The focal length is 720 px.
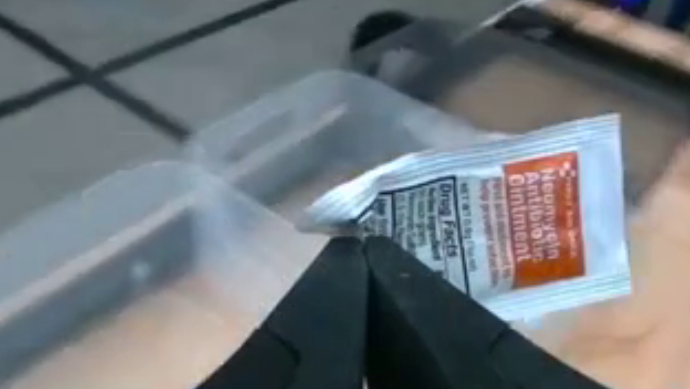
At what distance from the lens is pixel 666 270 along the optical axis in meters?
0.46

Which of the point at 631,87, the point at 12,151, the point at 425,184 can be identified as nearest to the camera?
the point at 425,184

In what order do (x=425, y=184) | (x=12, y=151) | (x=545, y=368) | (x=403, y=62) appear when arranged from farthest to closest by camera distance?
(x=12, y=151), (x=403, y=62), (x=425, y=184), (x=545, y=368)

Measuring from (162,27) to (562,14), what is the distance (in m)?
1.86

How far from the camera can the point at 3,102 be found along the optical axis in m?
1.89

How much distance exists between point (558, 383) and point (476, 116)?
1.710ft

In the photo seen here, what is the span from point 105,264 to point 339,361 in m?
0.32

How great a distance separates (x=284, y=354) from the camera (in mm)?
69

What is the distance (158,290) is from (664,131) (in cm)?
42.9

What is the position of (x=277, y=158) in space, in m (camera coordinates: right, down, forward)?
(-0.041, -0.022, 0.424)

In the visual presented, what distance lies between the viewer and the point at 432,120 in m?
0.42

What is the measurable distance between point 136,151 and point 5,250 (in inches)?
60.50

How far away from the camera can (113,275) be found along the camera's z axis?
14.28 inches

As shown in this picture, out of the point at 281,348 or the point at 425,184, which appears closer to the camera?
the point at 281,348

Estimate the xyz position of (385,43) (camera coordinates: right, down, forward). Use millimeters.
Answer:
(32, -123, 579)

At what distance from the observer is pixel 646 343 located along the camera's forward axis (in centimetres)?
40.8

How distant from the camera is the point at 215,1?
2.59 metres

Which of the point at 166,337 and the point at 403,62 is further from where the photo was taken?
the point at 403,62

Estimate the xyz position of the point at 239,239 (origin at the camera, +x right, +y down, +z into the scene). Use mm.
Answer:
(-52, 22, 349)

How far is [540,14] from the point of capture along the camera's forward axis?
2.413 ft

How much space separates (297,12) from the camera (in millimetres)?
2606

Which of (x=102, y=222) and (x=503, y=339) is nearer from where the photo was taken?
(x=503, y=339)
